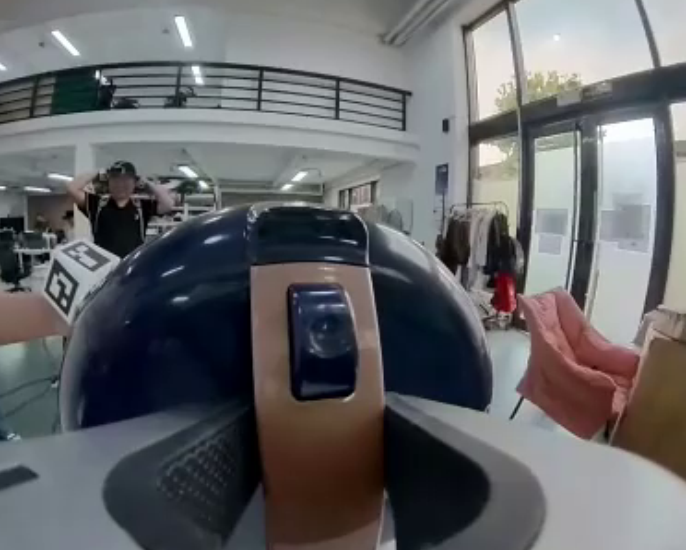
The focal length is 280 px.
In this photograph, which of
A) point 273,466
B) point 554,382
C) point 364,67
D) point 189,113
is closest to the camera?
point 273,466

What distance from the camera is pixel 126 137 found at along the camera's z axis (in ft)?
10.829

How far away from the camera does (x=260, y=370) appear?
78 mm

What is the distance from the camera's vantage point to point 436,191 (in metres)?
4.297

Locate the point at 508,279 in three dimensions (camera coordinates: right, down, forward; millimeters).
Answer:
(1939, 66, 3051)

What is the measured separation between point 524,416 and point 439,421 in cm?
231.8

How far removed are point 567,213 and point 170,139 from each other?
17.615 feet

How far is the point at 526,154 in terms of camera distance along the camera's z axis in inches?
116.46

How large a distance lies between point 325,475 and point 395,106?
567.1cm

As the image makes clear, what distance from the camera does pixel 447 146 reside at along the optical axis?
3.958m

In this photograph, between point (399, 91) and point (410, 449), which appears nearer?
point (410, 449)

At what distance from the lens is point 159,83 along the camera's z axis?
3421mm

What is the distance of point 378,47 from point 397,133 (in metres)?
1.815

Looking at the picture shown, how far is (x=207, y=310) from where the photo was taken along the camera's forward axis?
0.262ft

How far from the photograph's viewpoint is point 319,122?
4.102 meters

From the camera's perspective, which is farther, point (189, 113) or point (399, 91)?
point (399, 91)

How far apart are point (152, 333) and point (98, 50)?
277.25 inches

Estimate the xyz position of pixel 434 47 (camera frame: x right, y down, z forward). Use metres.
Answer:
(1.606, -3.833, 3.821)

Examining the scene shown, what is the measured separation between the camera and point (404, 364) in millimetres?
94

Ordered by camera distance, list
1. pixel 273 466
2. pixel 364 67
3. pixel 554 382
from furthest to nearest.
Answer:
1. pixel 364 67
2. pixel 554 382
3. pixel 273 466

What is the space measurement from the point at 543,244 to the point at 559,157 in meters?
1.017

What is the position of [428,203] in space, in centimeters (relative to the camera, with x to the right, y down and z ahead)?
(144.5, -118.1, 451.4)

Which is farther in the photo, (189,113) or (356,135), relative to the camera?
(356,135)
